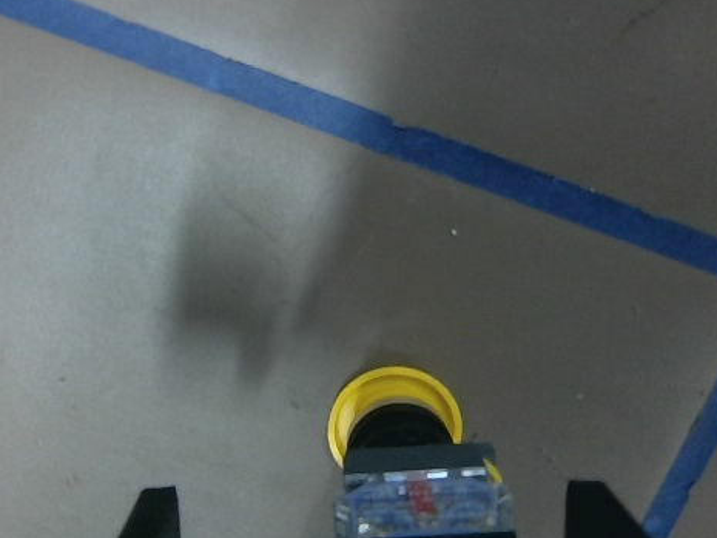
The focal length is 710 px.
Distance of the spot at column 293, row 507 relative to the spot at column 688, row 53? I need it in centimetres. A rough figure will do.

17cm

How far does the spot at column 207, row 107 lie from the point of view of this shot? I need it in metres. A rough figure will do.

0.19m

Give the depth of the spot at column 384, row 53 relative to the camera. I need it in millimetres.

188mm

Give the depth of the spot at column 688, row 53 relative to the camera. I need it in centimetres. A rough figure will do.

19cm

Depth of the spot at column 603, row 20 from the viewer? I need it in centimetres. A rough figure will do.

19cm

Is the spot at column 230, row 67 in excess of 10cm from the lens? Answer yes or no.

yes

